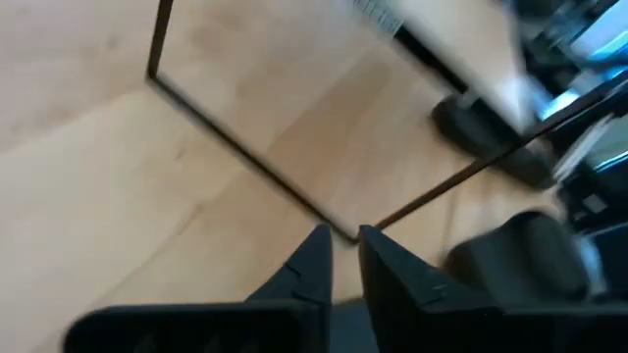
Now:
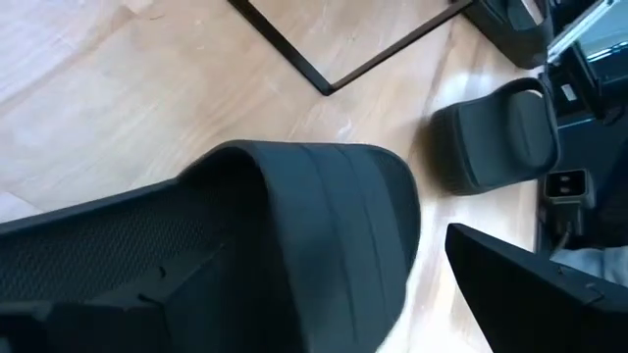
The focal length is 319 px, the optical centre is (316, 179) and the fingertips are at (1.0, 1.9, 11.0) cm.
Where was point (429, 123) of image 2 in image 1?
[449, 258]
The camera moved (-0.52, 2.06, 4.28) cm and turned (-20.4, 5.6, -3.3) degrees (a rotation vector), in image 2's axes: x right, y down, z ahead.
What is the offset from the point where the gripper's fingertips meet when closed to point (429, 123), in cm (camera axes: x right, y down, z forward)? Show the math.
Same point in image 1: (449, 258)
Lens distortion: small, but there's too little parallax to triangulate reliably
Estimated depth ≈ 30.1 cm
Right of the camera = (x - centre x) · depth / focal length = (429 - 316) · 30.1 / 319 = 10.7 cm
Down from the camera = (y - centre y) · depth / focal length = (123 - 179) · 30.1 / 319 = -5.3 cm
Offset = (right, down, depth) - fingertips = (10.7, -5.3, 30.1) - (1.0, 1.9, 11.0) = (9.7, -7.2, 19.1) cm
Between the fingers? no
